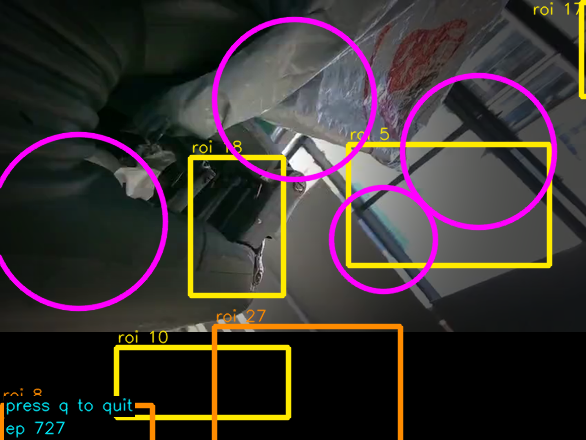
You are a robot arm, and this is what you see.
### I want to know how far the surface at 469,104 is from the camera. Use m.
About 2.26 meters.

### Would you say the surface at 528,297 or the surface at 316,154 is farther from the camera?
The surface at 316,154 is farther.

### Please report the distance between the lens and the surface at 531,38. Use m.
I'd say 2.01 meters.

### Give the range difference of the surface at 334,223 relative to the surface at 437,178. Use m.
About 0.38 meters further away.

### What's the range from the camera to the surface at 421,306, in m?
Looks like 2.53 meters.

